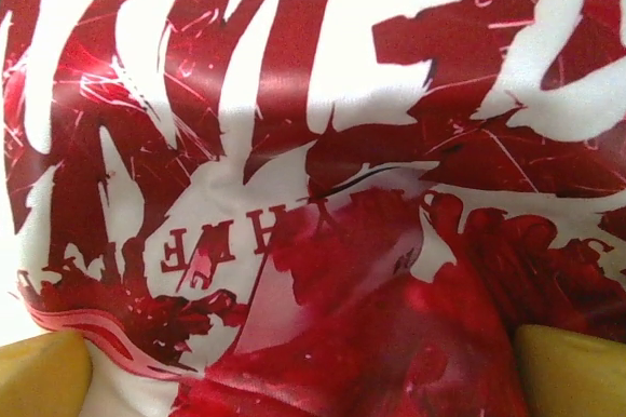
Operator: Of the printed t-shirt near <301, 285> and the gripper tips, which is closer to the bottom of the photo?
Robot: the gripper tips
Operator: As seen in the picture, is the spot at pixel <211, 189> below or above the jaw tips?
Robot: above
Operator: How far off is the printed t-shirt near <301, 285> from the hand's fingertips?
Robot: about 0.8 in
